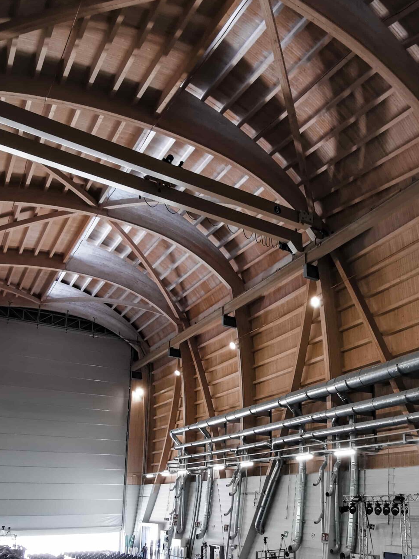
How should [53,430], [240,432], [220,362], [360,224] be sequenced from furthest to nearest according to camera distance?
[53,430] → [220,362] → [240,432] → [360,224]

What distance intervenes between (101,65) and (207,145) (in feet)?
12.3

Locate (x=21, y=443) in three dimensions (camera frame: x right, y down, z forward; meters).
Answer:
(-12.50, 11.12, 34.76)

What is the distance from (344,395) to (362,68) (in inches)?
425

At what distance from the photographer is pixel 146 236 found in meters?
29.0

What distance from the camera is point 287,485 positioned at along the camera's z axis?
22.0 m

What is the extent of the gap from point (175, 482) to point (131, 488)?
628 cm

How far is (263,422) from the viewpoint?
2581 cm

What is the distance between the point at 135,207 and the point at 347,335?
35.1 feet

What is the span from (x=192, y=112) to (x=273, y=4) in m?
4.04

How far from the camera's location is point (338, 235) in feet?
64.6

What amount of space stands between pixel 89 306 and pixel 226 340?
1244cm

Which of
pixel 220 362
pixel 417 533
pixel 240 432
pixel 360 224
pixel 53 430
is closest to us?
pixel 417 533

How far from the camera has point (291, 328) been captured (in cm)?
2429

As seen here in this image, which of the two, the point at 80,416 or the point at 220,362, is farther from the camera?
the point at 80,416

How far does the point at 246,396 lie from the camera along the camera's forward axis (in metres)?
25.8

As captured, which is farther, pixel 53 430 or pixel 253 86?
pixel 53 430

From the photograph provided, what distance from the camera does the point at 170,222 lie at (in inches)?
998

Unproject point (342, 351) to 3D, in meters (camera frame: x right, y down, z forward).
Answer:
(5.49, 3.00, 20.81)

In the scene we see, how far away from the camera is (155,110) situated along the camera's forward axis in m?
18.1

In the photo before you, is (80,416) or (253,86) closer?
(253,86)

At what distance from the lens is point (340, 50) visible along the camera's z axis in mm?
16840

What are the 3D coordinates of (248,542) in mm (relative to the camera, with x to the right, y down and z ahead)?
(1806, 12516, 22839)
